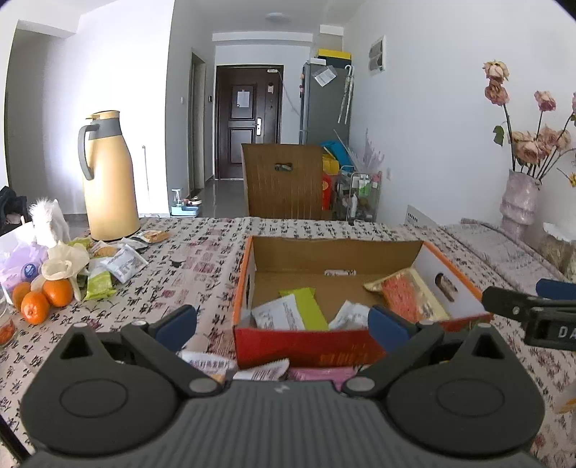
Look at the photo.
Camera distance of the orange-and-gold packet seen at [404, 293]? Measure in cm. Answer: About 35.8 cm
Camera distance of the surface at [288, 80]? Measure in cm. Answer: About 409.0 cm
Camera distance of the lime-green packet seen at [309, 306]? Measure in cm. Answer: About 35.1 cm
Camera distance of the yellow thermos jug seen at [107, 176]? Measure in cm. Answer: About 50.7 cm
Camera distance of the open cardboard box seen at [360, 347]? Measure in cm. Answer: About 25.8 cm
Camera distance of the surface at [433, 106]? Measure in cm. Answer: About 120.0 cm
